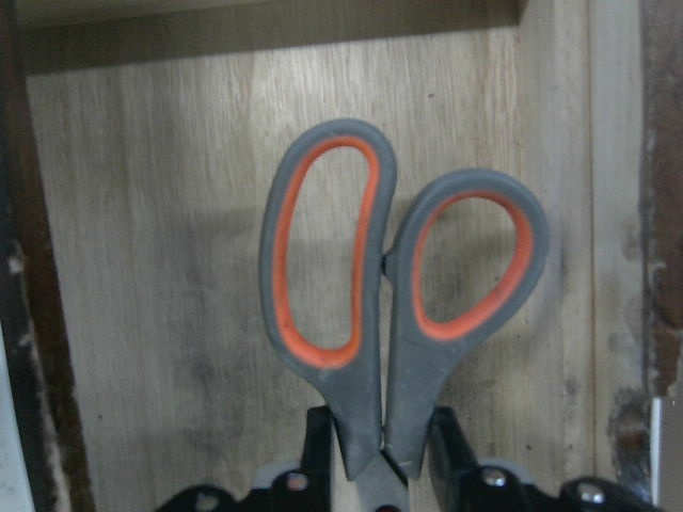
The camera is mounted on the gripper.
[request] How far does pixel <151, 374> sit from pixel <134, 131>? Report lengths in centimetres. Digits only.
[reply] 9.9
[request] Assess if pixel <151, 374> is at a larger distance from the camera than pixel <656, 494>. Write 1 for yes and 0 for no.
[reply] 1
[request] Determine whether pixel <157, 146> is positioned at a distance of less than 10 cm from the camera. Write 1 for yes and 0 for no.
[reply] 0
[request] Is the camera closer to pixel <134, 131> than to pixel <323, 396>? Write 1 for yes and 0 for no.
[reply] 0
[request] Please compute the straight-line distance between pixel <416, 28> and pixel <157, 146>. Report lengths in centimetres. Digits only.
[reply] 10.8
[request] What distance is pixel <517, 117> from the camera at? Report lengths in centimetres. Digits only.
[reply] 18.4
